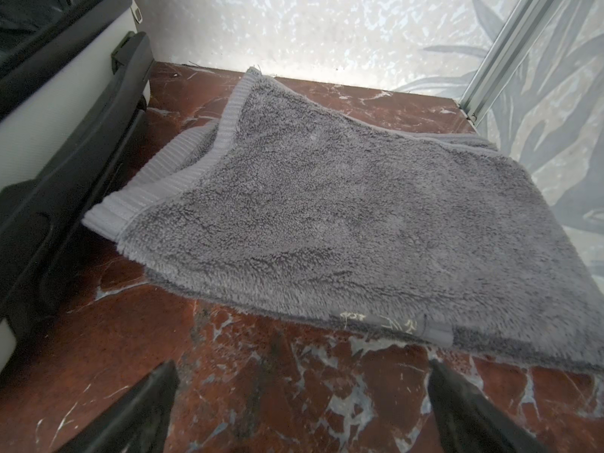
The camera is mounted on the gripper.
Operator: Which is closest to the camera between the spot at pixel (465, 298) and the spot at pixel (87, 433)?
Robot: The spot at pixel (87, 433).
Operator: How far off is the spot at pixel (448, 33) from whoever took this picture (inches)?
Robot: 14.7 inches.
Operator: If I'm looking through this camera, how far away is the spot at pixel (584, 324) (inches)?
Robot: 6.2 inches.
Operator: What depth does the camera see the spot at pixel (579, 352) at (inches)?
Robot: 6.1 inches.
